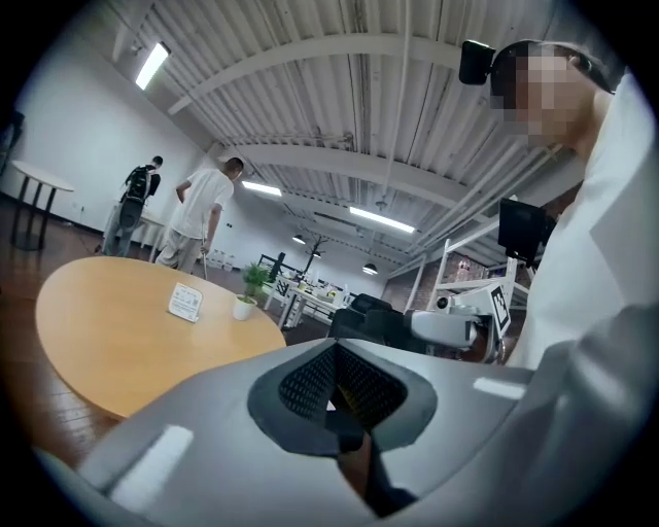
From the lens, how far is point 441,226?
108.46 inches

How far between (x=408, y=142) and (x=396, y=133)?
19.48 inches

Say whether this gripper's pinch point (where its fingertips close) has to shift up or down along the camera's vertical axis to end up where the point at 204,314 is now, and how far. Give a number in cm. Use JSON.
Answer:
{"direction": "down", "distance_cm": 16.8}

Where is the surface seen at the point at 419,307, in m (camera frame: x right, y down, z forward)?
(2.014, 0.996, 3.212)

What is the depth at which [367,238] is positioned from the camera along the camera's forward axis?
4785mm

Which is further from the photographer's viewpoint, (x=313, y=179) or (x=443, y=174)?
(x=313, y=179)

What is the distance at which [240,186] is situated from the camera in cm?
400.1

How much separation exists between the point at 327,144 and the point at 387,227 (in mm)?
2537

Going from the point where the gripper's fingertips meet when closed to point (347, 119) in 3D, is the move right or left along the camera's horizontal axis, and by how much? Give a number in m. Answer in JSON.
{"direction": "right", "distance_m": 0.201}

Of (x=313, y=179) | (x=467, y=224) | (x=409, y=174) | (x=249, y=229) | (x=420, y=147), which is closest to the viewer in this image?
(x=420, y=147)

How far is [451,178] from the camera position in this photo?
173.2 cm

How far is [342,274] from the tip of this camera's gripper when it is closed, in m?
4.86

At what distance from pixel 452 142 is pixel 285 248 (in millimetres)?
4976

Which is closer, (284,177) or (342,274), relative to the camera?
(284,177)

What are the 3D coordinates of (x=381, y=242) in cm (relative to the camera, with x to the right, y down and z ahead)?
(155.8, -66.5, 468.1)

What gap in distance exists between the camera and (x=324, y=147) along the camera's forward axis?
7.320ft

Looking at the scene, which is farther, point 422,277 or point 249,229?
point 249,229

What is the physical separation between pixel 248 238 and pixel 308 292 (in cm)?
377.1

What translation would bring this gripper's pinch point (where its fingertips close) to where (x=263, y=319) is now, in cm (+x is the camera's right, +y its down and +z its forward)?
(-38.9, 26.0, 69.3)

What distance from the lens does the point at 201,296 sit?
469 mm

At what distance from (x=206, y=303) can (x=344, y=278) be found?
442.4cm

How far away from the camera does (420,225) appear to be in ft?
10.51

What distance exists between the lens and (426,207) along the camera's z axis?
253.2 centimetres

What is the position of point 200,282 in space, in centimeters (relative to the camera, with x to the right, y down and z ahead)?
(-87.3, 12.6, 85.6)

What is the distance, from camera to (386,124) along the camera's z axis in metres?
1.44

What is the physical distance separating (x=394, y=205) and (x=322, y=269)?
9.684 ft

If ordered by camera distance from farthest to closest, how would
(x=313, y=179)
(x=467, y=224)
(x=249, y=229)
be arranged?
(x=249, y=229)
(x=313, y=179)
(x=467, y=224)
